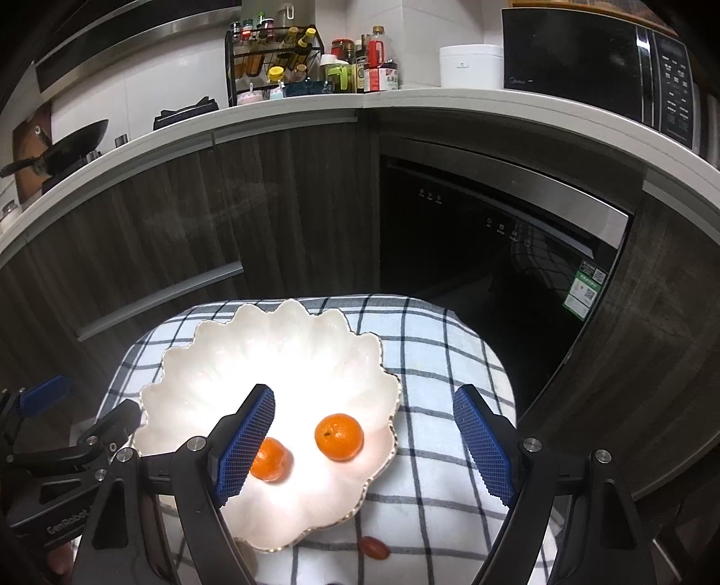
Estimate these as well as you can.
- Tell me the distance from the camera to the white scalloped bowl at (x=269, y=360). Use inches. Digits only.
= 13.3
- How much further from the camera does the checked cloth at (x=450, y=368) appear to be than the small red fruit at (x=374, y=547), in inches? Digits only.
= 6.2
- What is the distance between the white scalloped bowl at (x=269, y=360) and the small red fruit at (x=374, y=547), measured point to point, in inches? Digits only.
= 9.9
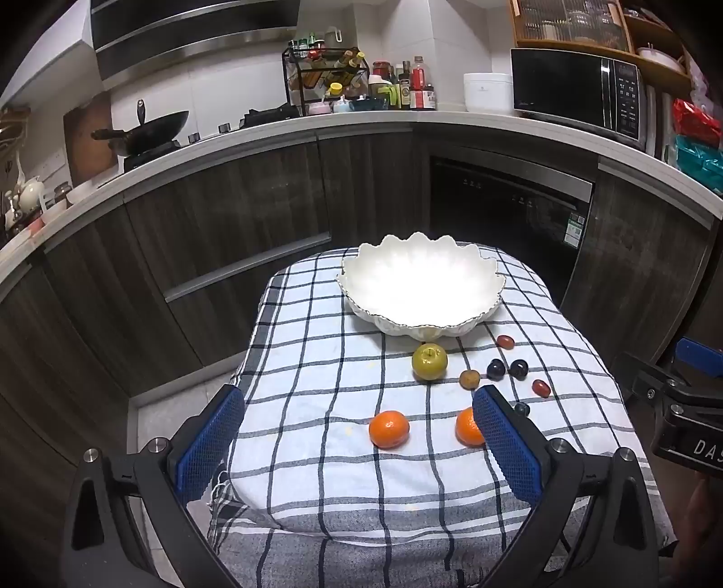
- Tell me the distance from the camera to the wok at (x=153, y=131). Use inches. Digits only.
= 22.0
- How much further from the camera does the white scalloped bowl at (x=420, y=284) appear to be than the green apple at (x=429, y=360), in inches? Digits only.
= 7.5
- What is the distance between the point at (x=294, y=134) and the green apple at (x=429, y=360), measured point to point, in inches? Digits only.
= 27.6
